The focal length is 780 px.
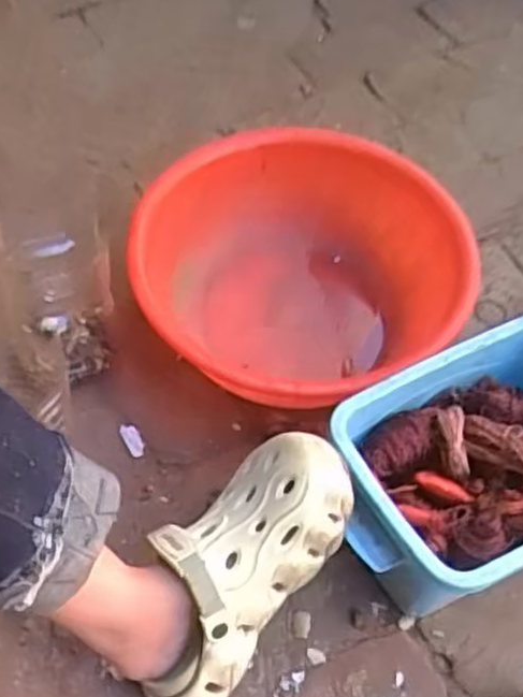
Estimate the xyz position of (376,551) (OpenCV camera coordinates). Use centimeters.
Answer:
(9.8, 17.4, 65.9)

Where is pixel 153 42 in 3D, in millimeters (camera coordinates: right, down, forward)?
(-169, -462, 1258)

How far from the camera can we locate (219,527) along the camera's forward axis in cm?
62.7

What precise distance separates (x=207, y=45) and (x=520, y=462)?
0.842 meters

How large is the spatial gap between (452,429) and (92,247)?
0.378 meters

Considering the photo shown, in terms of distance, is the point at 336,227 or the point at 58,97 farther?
the point at 58,97

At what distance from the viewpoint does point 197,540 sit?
0.619m

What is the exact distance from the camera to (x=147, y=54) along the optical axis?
1.240 meters

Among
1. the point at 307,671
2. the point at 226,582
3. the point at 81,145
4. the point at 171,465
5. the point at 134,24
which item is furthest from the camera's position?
the point at 134,24

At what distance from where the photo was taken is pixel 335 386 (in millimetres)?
743

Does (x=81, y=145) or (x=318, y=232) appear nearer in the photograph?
(x=318, y=232)

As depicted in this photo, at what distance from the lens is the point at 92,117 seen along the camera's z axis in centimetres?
115.2

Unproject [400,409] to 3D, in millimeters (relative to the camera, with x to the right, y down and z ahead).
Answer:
(128, 58, 734)

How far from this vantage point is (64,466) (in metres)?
0.509

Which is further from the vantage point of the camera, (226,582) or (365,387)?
(365,387)

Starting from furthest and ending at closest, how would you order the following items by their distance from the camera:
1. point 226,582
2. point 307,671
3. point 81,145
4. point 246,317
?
1. point 81,145
2. point 246,317
3. point 307,671
4. point 226,582

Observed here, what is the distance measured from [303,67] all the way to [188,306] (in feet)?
1.573

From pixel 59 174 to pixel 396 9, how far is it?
60.8 cm

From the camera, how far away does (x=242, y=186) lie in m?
0.938

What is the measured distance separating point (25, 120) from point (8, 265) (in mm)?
403

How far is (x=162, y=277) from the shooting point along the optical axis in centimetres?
94.1

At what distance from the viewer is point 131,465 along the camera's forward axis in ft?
2.703

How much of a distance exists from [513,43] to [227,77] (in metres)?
0.437
